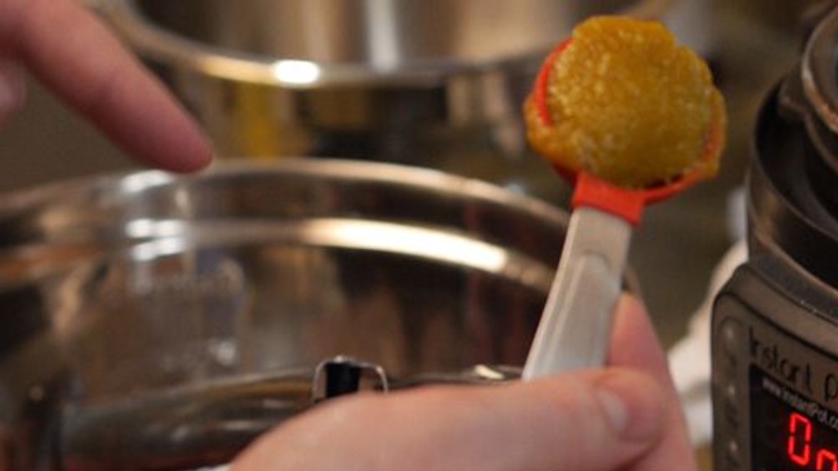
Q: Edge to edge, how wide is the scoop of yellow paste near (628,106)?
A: about 1.8 in
